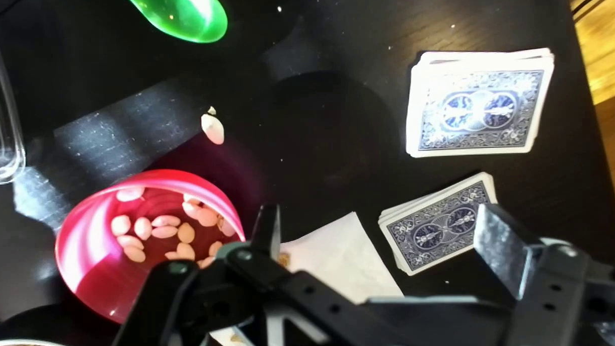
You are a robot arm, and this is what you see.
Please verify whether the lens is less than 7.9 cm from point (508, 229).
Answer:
Nope.
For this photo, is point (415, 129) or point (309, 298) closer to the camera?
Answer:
Point (309, 298).
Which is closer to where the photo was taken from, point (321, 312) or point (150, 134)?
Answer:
Point (321, 312).
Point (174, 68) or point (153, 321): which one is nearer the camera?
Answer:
Point (153, 321).
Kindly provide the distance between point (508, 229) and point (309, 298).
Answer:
Around 8.7 cm.
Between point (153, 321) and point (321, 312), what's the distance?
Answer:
Around 4.0 cm.
